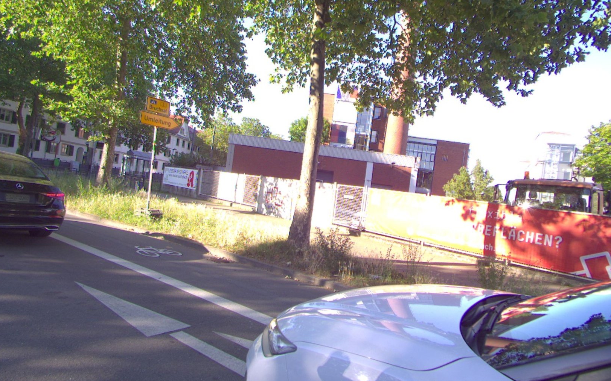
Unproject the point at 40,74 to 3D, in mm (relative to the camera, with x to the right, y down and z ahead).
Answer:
(-22311, -9363, 32035)

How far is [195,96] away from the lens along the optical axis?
2085cm

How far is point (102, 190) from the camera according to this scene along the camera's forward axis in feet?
43.0

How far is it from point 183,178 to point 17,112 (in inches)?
1130

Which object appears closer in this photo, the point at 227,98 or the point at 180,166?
the point at 227,98

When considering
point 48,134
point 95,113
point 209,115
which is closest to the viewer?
point 95,113

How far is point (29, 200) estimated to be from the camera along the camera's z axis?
6047 millimetres

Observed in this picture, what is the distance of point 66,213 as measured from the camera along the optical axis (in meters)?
6.50

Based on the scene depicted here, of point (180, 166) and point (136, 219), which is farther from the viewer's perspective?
point (180, 166)

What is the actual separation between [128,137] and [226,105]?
137 feet

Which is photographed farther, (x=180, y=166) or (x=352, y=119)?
(x=352, y=119)

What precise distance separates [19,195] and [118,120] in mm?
10158

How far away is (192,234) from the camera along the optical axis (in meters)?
9.09

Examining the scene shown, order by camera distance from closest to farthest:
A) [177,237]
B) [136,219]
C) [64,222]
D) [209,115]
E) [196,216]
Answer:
[64,222]
[177,237]
[136,219]
[196,216]
[209,115]

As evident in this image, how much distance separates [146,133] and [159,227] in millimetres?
51855

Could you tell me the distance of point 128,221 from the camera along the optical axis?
1019cm

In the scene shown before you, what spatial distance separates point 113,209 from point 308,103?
279 inches

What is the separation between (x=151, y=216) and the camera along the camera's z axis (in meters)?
10.7

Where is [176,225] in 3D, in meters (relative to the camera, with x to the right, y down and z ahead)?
(-3.14, 0.83, 9.20)

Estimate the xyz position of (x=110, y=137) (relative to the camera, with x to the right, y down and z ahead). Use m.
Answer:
(-8.17, -2.16, 15.90)

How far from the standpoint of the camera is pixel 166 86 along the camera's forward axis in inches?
721

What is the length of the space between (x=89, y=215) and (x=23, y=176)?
15.2 feet

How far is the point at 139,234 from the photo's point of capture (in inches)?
367
